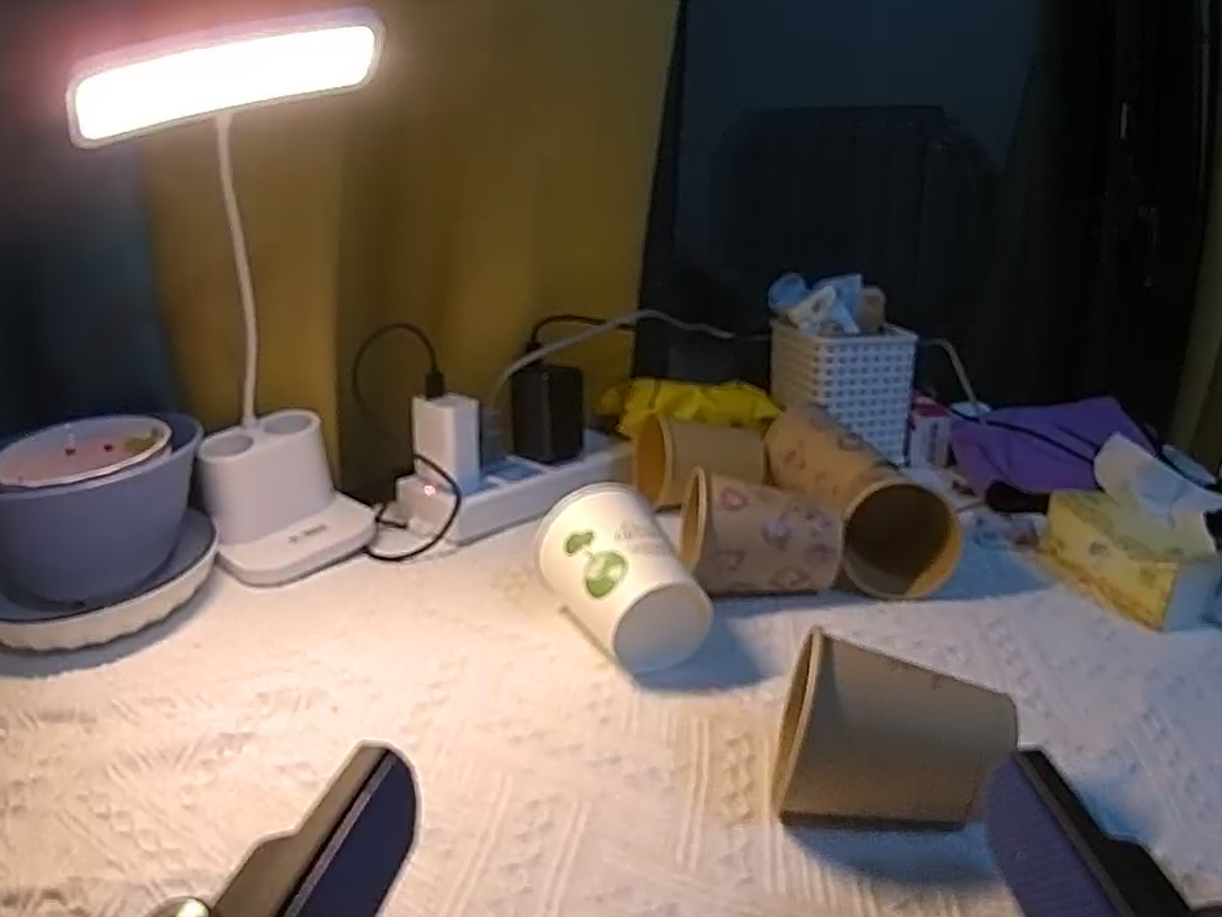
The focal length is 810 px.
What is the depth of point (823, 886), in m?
0.265
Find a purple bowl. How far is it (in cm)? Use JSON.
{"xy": [88, 540], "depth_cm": 33.6}
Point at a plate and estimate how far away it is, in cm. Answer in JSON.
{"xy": [15, 623], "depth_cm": 30.8}
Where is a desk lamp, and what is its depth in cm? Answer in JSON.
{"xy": [278, 510], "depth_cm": 46.5}
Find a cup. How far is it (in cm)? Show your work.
Position in the image: (607, 557)
Edge pixels: (567, 498), (677, 662)
Apparent span = sqrt((677 - 567)**2 + (662 - 498)**2) = 197 px
Physical span ~ 10.1 cm
Depth = focal length * physical span / apparent span = 810 * 10.1 / 197 = 41.5 cm
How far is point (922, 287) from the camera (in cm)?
102.2
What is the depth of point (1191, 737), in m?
0.339
